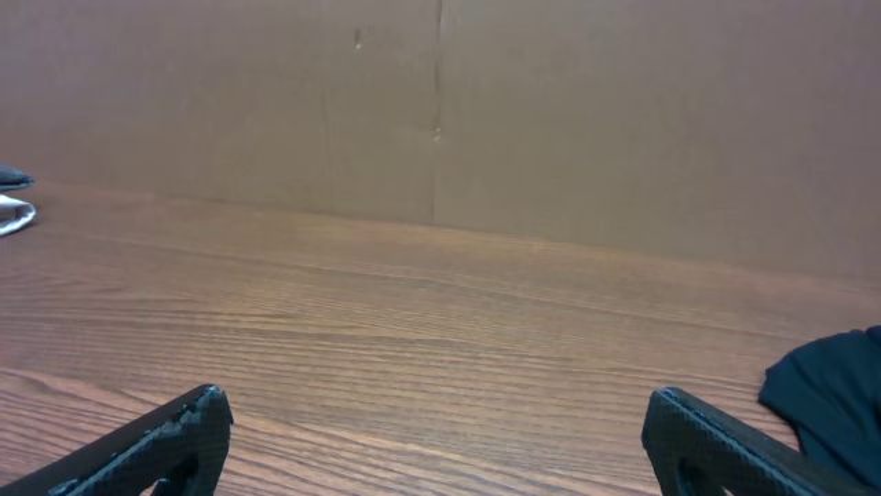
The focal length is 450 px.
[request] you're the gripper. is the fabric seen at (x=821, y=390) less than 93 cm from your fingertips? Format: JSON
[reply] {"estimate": true}
